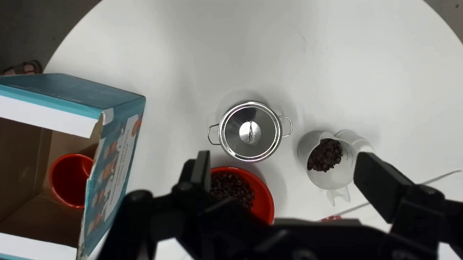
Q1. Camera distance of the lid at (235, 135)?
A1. 0.427 m

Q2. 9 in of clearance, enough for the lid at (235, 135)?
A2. yep

